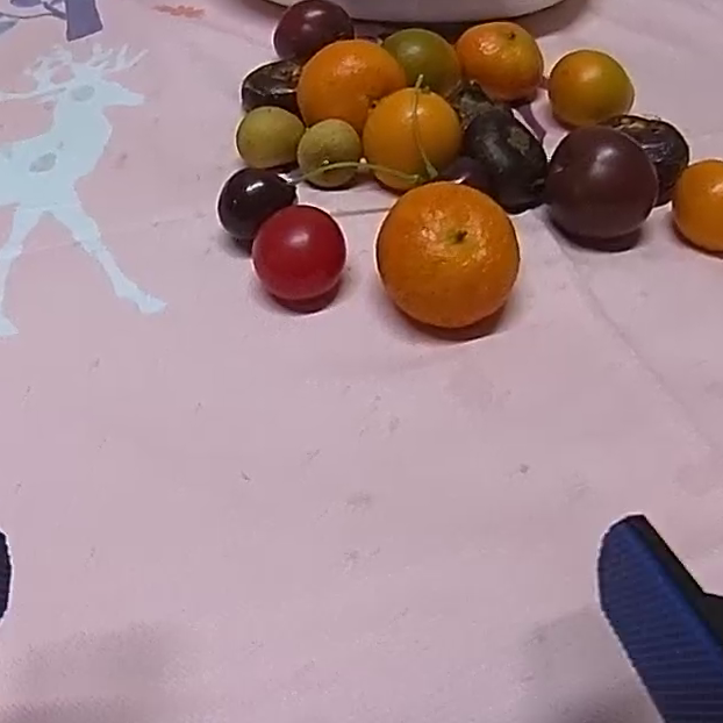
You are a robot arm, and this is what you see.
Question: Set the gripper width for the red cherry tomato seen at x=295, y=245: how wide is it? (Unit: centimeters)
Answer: 2.9

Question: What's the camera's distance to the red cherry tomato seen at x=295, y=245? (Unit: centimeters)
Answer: 21.9

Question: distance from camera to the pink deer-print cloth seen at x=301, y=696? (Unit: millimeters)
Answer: 141

